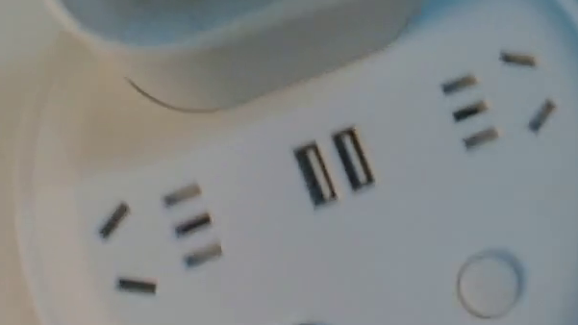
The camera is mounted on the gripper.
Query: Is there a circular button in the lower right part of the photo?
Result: Yes, there is.
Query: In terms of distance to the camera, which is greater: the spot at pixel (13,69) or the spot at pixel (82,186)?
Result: I'd go with the spot at pixel (13,69).
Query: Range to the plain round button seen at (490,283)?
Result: Roughly 19.1 centimetres.
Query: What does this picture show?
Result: A blurry close-up of a rounded white power strip with two groups of outlet slots and a pair of USB ports between them, with a pale rounded object at the top.
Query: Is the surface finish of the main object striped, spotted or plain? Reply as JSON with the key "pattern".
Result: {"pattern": "plain"}
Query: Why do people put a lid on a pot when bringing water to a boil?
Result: A lid traps heat, so the water boils faster.
